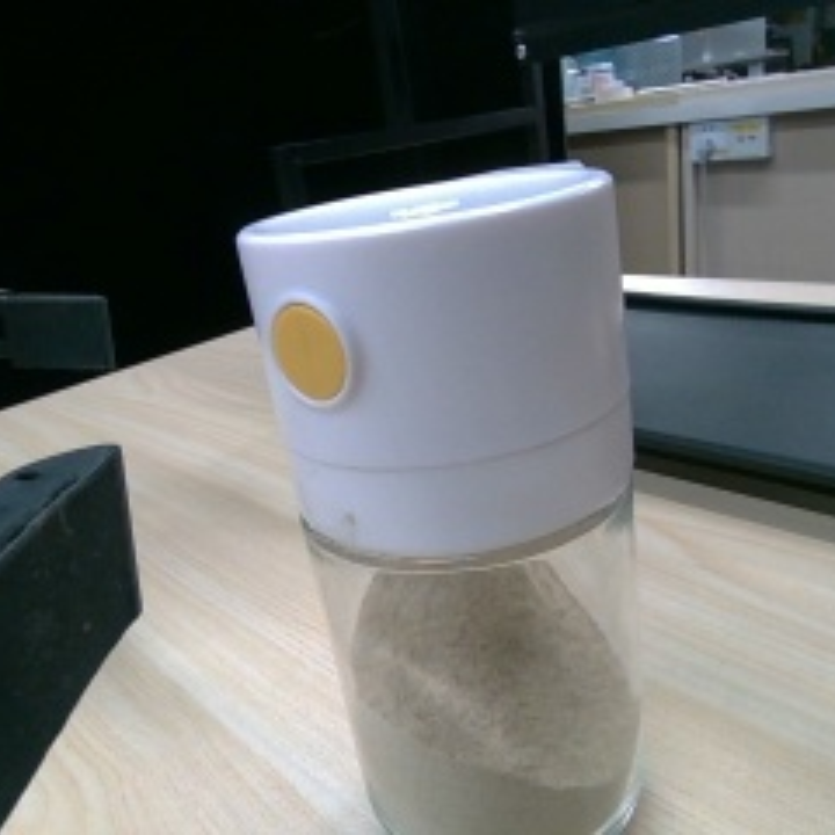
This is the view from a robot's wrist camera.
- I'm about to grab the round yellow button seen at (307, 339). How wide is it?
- about 0.014 meters
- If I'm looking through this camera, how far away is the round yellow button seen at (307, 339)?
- about 0.106 meters
